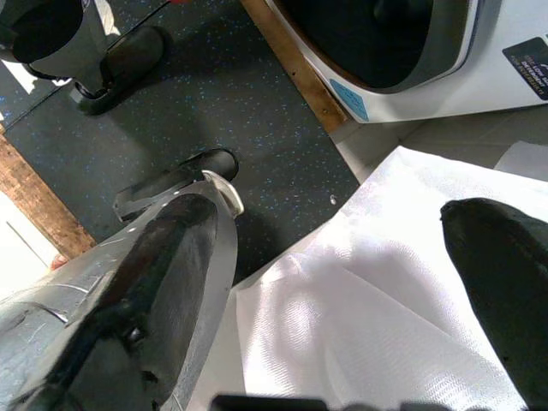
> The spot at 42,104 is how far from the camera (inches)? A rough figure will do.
approximately 23 in
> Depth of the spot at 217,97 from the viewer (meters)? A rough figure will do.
approximately 0.61 m
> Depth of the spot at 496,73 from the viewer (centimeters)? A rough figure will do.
approximately 26 cm
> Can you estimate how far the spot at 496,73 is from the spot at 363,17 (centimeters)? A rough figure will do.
approximately 27 cm
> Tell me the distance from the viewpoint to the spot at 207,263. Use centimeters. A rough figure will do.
approximately 9 cm
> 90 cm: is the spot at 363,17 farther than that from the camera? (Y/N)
N
